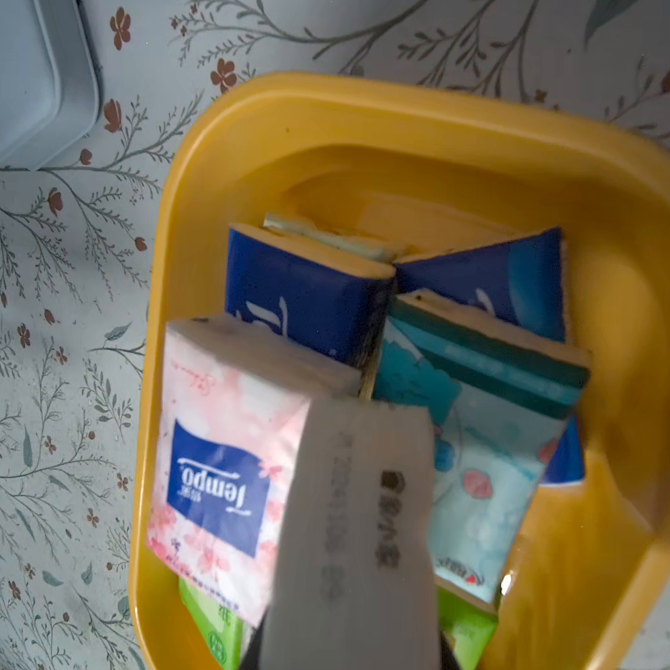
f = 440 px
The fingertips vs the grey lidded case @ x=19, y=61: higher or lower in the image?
lower
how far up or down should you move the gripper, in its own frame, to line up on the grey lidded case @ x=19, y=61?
114 mm up
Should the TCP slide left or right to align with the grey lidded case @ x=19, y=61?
left
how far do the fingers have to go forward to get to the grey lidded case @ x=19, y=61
202 mm
